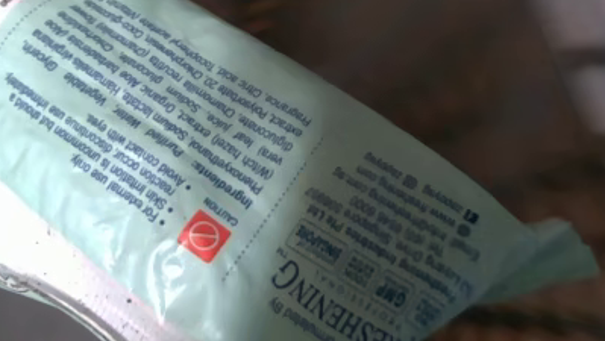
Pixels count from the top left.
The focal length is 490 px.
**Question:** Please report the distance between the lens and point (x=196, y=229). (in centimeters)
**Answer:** 6.7cm

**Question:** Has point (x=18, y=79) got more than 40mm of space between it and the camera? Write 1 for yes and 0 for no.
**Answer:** 1

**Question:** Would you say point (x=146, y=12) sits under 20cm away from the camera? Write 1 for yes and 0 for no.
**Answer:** 1

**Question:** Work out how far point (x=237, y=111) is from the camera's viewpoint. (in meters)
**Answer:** 0.073m

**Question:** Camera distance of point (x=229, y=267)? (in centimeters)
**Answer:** 6.6cm

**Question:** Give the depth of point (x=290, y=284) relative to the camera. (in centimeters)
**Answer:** 6.6cm

